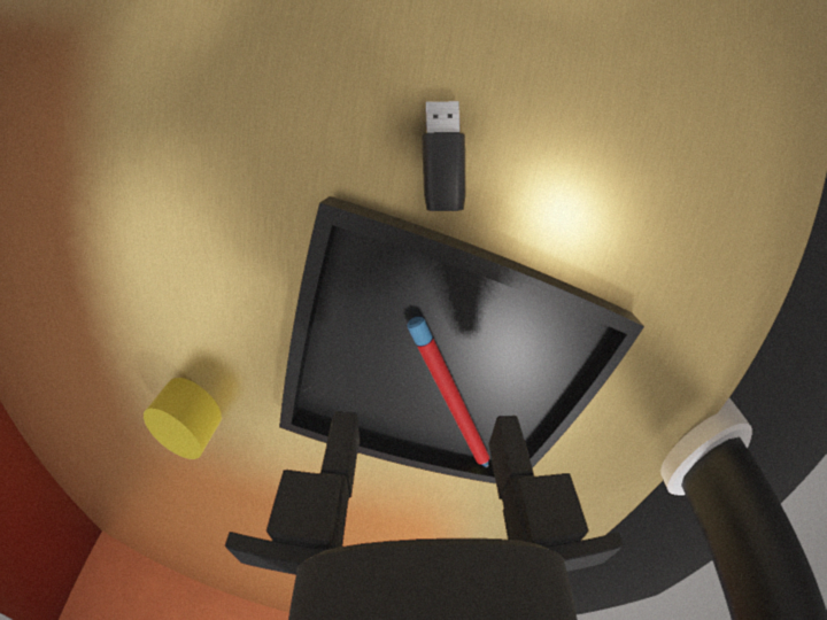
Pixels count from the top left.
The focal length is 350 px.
| the cylinder L-R distance from jaws (centimeters; positive means right) | -14.4 |
| the USB stick above/below tool axis (wrist cam) (centimeters; positive means down) | -9.6 |
| the spot at pixel column 458, row 35 left-right relation to gripper | right |
| which closer to hand, the tray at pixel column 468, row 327 or the spot at pixel column 323, row 87 | tray |
| TCP to the USB stick along tool axis (centimeters) | 3.8 |
| the USB stick horizontal offset from tool tip (centimeters; count right as positive) | 0.6 |
